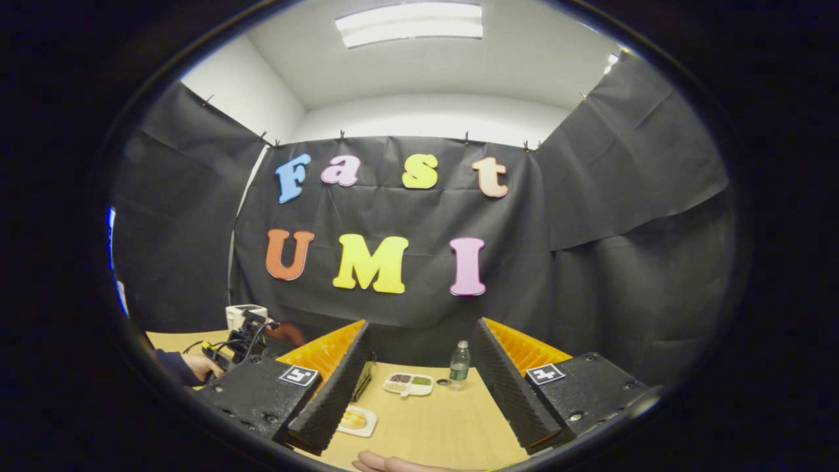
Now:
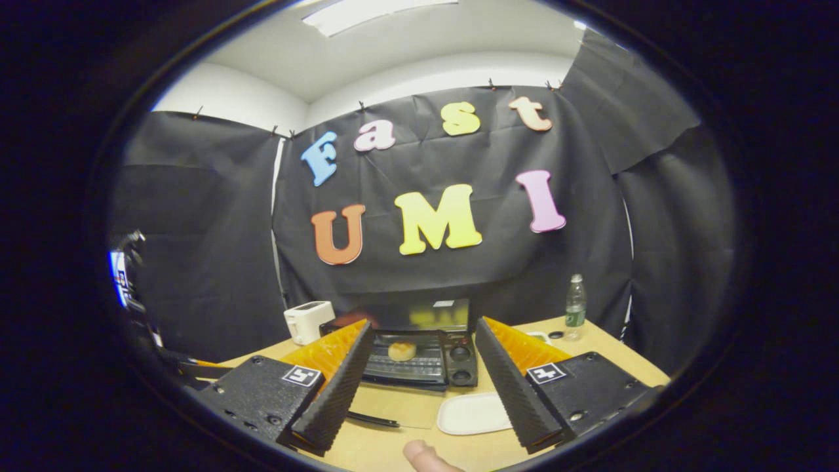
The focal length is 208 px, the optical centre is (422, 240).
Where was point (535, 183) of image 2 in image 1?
[467, 250]
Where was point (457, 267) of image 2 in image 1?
[378, 308]
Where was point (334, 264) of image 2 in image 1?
[277, 277]
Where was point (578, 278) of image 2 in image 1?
[464, 344]
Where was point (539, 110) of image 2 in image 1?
[500, 174]
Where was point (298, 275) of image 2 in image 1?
[246, 278]
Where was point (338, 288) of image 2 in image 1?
[277, 298]
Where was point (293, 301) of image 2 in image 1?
[236, 298]
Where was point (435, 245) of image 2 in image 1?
[363, 285]
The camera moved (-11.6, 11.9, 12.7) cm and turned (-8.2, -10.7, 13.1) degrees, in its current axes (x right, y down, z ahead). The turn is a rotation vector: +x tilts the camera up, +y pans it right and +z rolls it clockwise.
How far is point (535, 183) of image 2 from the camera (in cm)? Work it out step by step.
Match in image 1: (467, 250)
Lens distortion: too large to triangulate
Depth by eye ≈ 77.7 cm
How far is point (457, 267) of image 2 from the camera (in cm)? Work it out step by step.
Match in image 1: (378, 308)
Lens distortion: too large to triangulate
Depth by eye ≈ 84.1 cm
